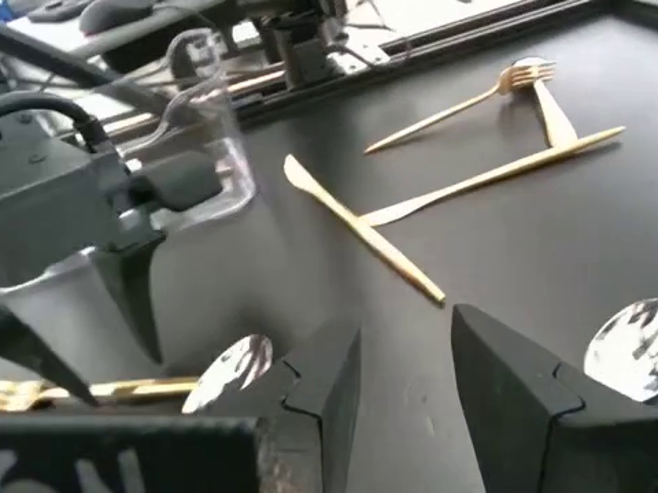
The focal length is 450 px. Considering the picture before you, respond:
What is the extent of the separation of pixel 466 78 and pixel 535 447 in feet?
1.532

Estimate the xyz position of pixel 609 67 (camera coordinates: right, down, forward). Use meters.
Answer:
(0.275, -0.176, 0.414)

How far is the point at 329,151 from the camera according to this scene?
0.427 metres

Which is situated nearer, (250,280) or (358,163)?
(250,280)

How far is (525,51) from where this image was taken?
48.3cm

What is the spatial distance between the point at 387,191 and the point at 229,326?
16.0 centimetres

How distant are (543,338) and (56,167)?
23.6cm

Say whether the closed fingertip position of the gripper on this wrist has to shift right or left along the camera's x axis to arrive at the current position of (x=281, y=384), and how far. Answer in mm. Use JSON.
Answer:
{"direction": "left", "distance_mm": 26}

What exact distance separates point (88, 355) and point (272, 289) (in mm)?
130

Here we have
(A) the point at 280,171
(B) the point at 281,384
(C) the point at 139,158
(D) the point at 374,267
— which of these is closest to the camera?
(B) the point at 281,384

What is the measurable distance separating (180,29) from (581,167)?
2.293 ft

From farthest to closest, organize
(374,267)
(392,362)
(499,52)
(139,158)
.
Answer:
(499,52), (139,158), (374,267), (392,362)

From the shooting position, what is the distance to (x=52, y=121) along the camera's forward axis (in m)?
0.220

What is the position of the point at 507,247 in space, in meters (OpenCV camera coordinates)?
(0.116, 0.000, 0.281)

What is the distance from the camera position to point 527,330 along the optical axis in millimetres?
235

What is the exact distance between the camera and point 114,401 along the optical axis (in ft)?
0.884

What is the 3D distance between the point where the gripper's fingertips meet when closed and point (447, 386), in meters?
0.135

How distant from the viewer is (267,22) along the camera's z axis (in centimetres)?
45.5

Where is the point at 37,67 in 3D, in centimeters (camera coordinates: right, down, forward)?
(-26.8, -16.5, 42.9)

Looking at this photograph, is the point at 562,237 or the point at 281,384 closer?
the point at 281,384

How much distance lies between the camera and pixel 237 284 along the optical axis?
12.78 inches

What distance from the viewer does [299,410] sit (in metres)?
0.061

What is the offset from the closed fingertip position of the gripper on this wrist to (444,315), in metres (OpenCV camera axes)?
(0.049, 0.022, 0.149)

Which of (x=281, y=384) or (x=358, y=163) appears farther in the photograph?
(x=358, y=163)

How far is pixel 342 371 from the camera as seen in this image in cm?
7.6

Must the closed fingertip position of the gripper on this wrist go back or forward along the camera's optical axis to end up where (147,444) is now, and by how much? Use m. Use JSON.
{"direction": "back", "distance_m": 0.072}
